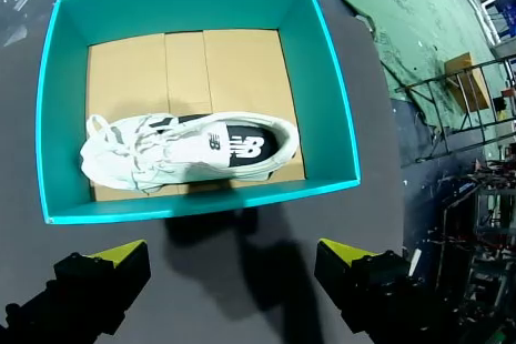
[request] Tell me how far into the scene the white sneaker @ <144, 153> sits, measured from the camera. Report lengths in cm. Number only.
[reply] 26.1
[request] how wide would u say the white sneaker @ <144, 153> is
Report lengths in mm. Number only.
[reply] 74
